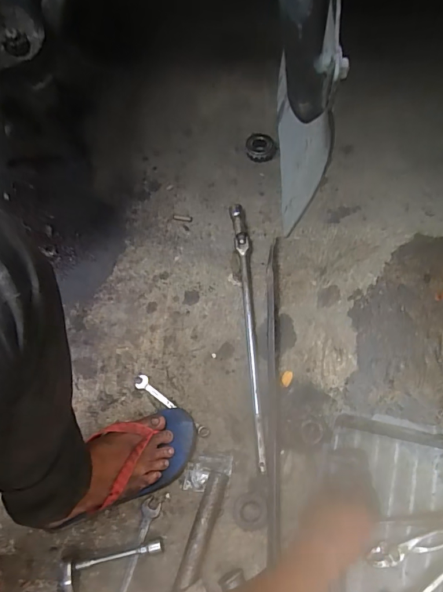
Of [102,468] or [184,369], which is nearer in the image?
[102,468]

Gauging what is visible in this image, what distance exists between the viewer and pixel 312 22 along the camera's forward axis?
21.1 cm

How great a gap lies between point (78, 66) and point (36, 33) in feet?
1.546

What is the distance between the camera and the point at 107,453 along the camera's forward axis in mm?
549

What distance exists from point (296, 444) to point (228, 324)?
234mm

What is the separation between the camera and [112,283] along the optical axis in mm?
740

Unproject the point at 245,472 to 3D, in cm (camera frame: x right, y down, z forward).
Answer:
(3.9, 28.2, 57.2)

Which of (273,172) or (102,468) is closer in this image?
(102,468)

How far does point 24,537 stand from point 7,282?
0.504 metres

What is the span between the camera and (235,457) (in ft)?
1.919

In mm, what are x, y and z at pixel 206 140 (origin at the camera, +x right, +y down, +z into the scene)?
(-24, -290, 859)

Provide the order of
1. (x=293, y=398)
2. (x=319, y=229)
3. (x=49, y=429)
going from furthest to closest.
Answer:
(x=319, y=229) > (x=293, y=398) > (x=49, y=429)

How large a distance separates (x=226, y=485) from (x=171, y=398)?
16.6 centimetres

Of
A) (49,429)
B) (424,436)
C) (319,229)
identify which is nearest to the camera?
(49,429)

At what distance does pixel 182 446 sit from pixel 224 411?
90mm

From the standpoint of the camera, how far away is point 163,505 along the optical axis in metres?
0.558

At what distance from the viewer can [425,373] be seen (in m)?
0.622

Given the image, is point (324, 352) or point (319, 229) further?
point (319, 229)

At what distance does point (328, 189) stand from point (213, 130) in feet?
0.864

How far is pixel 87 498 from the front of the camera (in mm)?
531

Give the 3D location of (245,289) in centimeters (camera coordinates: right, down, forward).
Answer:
(4.7, 0.0, 70.1)

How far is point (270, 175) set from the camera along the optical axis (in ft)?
2.681

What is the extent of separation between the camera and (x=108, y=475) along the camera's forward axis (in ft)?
1.762
